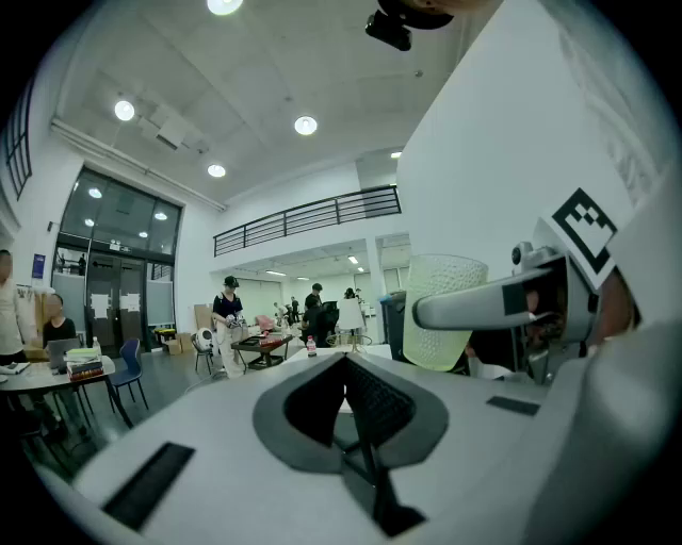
Is point <263, 356> farther from the camera than point <205, 294>?
no
Camera distance of point <367, 193>? Reply in plain English.
It's about 3.77 m away.
distance point <319, 331> and point <205, 294>
Reply in plain English.
4.61 m or so.
Which of point <269, 142> and point <437, 147> is at the greater distance from the camera? Reply in plain English.
Point <269, 142> is further.
How far into the scene is point <329, 306>, counting from the camera? Reply in plain English.
The depth is 2.50 m.
Taking depth into account, what's the distance between point <269, 142> and point <367, 193>? Reply in plain English.
They're about 3.22 m apart.
